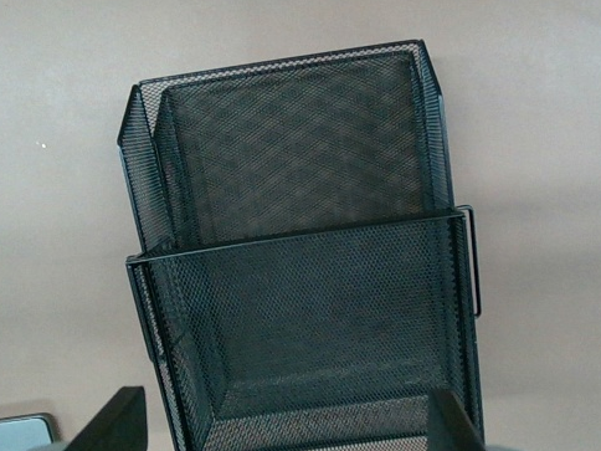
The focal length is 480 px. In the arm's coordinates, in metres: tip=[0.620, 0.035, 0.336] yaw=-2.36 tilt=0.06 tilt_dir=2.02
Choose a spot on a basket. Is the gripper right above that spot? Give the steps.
Basket: at (309, 313)
Going straight down, the gripper lands at: (315, 228)
Error right in the image ≈ -0.008 m
Error up in the image ≈ -0.091 m
Image right, in the arm's axes = (cos(yaw), sin(yaw)) = (cos(-2.36), sin(-2.36)) = (-0.710, -0.704)
Image up, in the arm's axes = (-sin(yaw), cos(yaw)) = (0.704, -0.710)
Move = error right * image right + error up * image up = -0.008 * (-0.710, -0.704) + (-0.091) * (0.704, -0.710) = (-0.058, 0.070) m
Target = tip + move = (0.620, 0.035) + (-0.058, 0.070) = (0.562, 0.105) m
Distance to move = sqrt((-0.058)^2 + 0.070^2) = 0.091 m
Lined up (within 0.02 m)? 0.091 >= 0.02, so no
